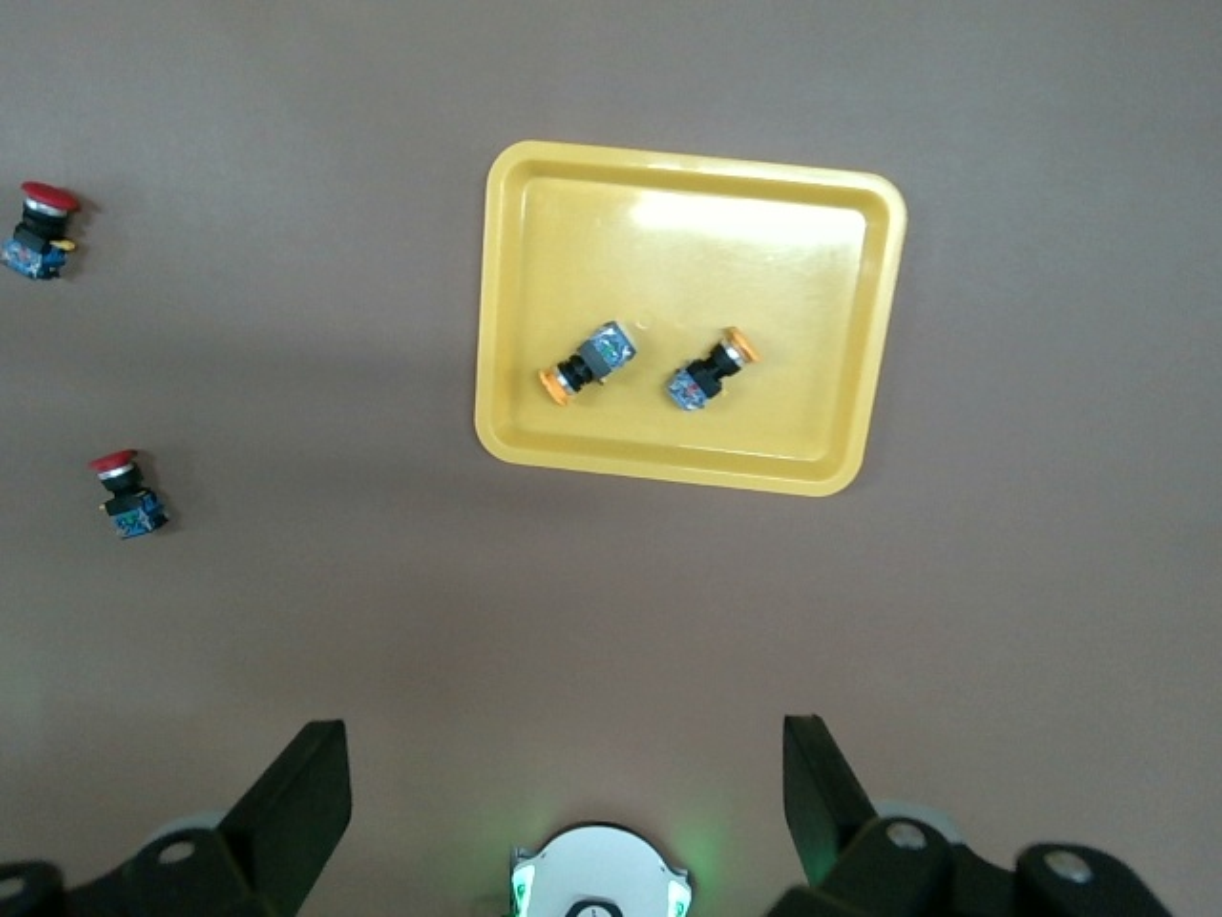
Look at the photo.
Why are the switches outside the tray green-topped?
They aren't green-topped; the switches outside the tray have red tops.
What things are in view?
A tray, four push-button switches, and parts of a robot gripper on a plain grey-brown surface.
camera to the yellow tray near column 764, row 249 distance pls
I need it in cm.
about 61.2 cm
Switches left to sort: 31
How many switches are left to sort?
31 switches
Could a parallel gripper set to 40 cm close around the yellow tray near column 764, row 249? Write 1 for yes and 0 for no.
1
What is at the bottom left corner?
A black gripper finger.
